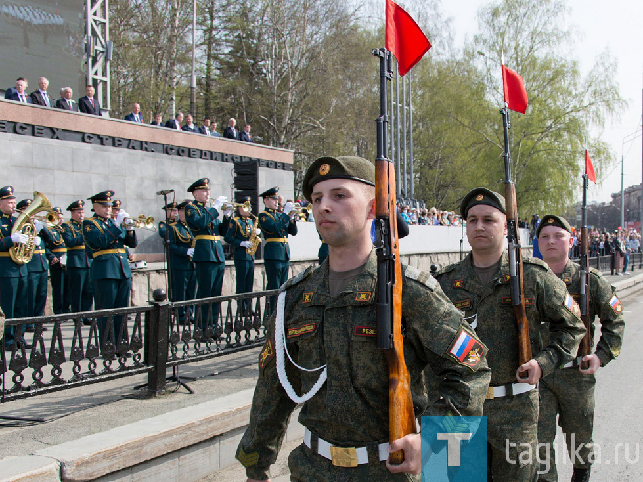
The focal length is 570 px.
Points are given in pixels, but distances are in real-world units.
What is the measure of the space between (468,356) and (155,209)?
14495mm

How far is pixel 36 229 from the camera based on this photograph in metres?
8.83

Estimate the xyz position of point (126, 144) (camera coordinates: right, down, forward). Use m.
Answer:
(-5.16, -2.55, 15.20)

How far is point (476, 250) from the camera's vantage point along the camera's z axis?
366 centimetres

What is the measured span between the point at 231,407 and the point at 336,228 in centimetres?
298

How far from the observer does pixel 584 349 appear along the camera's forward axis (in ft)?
13.9

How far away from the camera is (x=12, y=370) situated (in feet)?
14.9

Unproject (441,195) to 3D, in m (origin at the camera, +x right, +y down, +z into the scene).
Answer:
(9.05, -3.44, 43.23)

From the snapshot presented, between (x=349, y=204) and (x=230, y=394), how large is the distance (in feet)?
11.3

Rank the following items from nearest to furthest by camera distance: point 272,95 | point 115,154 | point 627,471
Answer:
point 627,471, point 115,154, point 272,95

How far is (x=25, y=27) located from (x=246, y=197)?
9.28m

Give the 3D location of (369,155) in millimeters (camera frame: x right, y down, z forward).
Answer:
(3463, -6192, 41463)

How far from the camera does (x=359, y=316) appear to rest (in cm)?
212

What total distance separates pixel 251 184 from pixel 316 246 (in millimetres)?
3297

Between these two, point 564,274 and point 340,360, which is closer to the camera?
point 340,360

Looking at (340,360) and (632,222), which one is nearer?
(340,360)

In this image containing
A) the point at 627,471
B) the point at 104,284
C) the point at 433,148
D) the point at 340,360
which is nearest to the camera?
the point at 340,360

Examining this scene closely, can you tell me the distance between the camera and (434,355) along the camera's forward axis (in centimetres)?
212

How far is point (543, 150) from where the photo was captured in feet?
114

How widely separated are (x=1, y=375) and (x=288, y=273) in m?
8.17

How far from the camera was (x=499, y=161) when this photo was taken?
36.9 meters

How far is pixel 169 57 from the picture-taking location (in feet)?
97.2

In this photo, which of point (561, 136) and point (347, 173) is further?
point (561, 136)
